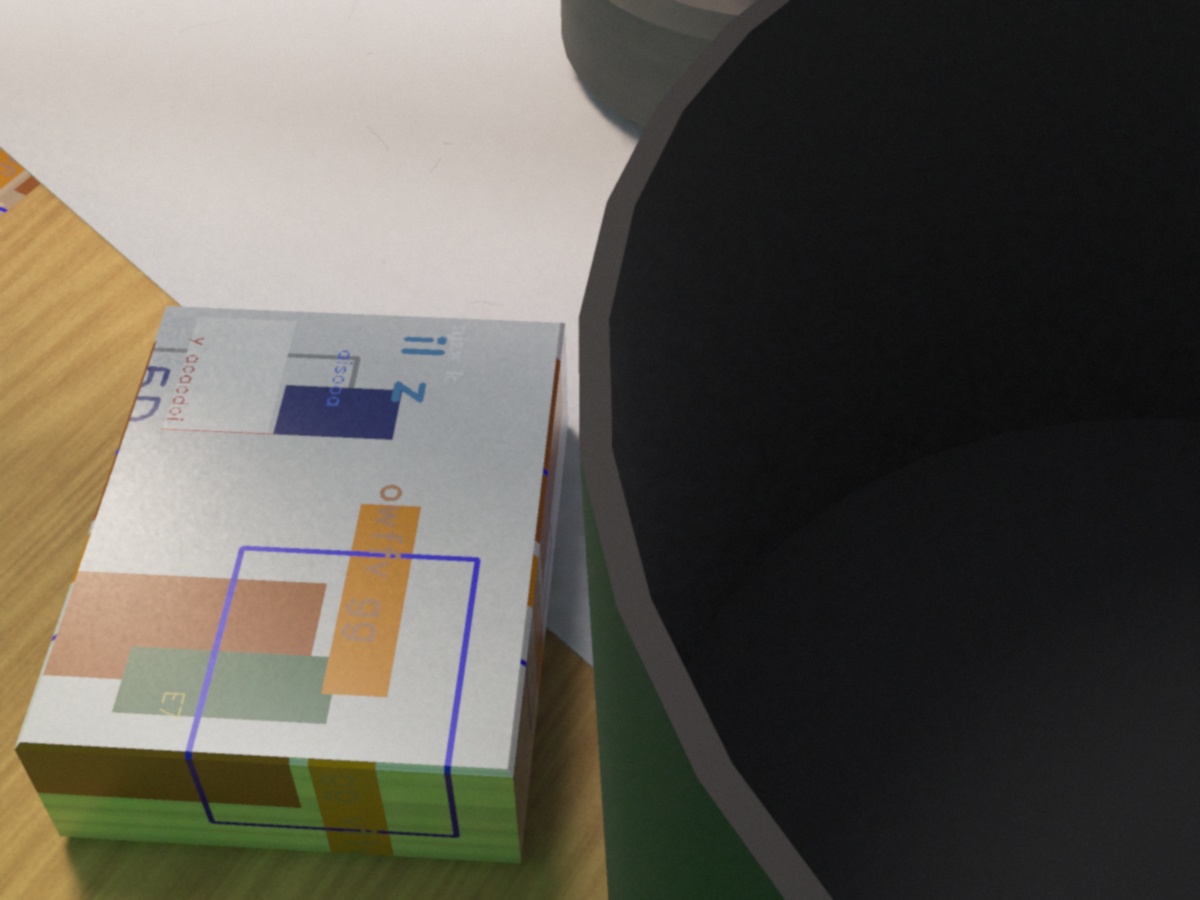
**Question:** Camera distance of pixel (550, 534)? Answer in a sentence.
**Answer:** It's roughly 10.9 inches from the lens.

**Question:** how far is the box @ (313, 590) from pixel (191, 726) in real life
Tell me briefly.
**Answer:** Just about 1.1 inches.

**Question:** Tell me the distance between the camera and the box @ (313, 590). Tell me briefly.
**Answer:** 9.8 inches or so.

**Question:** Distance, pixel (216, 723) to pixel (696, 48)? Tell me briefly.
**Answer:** roughly 6.9 inches

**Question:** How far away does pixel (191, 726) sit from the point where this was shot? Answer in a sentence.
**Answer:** I'd say 9.2 inches.

